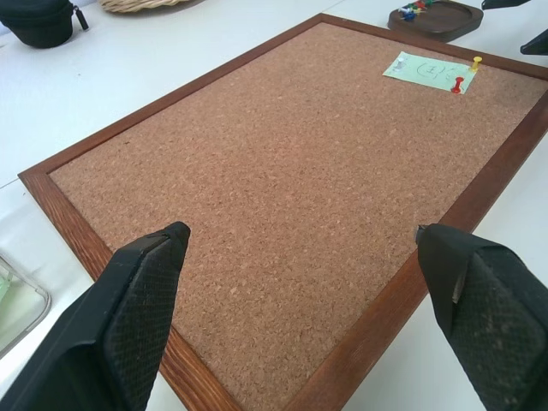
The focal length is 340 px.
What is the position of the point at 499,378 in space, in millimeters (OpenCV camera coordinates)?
(44, 34, 65)

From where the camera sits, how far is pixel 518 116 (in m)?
0.268

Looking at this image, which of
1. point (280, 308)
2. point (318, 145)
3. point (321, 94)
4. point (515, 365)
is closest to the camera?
point (515, 365)

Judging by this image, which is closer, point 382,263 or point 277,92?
point 382,263

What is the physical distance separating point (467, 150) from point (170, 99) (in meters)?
0.283

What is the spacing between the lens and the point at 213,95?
0.349 meters

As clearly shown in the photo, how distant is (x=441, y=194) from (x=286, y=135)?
0.132 metres

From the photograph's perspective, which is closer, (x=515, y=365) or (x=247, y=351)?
(x=515, y=365)

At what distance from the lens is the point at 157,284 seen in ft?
0.254

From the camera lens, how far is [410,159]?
0.251m

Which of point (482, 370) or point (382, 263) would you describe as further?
point (382, 263)

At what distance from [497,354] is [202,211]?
204 mm

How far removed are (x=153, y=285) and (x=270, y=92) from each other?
0.296m

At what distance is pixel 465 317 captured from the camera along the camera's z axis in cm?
7.5

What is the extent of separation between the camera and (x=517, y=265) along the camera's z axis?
0.225ft

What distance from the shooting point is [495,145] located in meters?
0.250

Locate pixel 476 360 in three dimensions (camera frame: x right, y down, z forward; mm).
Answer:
(44, 33, 72)

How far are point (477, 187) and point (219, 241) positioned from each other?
178mm

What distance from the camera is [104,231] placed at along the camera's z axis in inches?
9.57

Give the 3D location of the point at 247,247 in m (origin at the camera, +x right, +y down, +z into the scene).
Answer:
(-0.017, 0.026, 0.218)

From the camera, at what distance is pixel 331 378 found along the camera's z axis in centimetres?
15.6

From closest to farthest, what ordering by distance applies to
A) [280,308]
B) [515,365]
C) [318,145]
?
[515,365]
[280,308]
[318,145]

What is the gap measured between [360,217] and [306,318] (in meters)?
0.080
